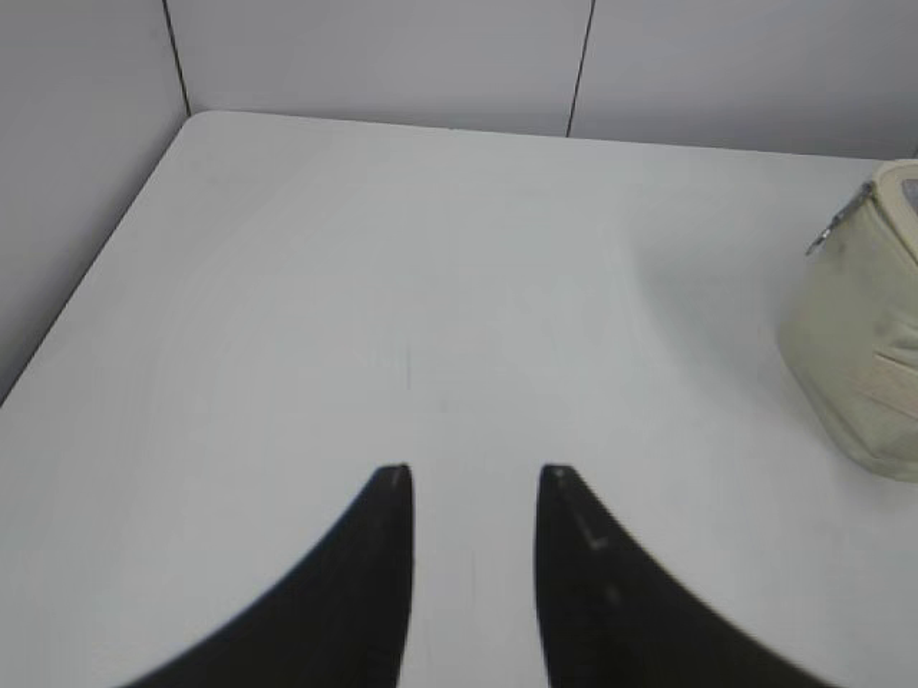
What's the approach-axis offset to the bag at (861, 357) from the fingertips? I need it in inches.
10.7 inches

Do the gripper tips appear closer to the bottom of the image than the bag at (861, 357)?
yes

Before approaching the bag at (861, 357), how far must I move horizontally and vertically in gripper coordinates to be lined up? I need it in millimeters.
223 millimeters to the right; 87 millimeters down

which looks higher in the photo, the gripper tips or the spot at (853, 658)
the gripper tips

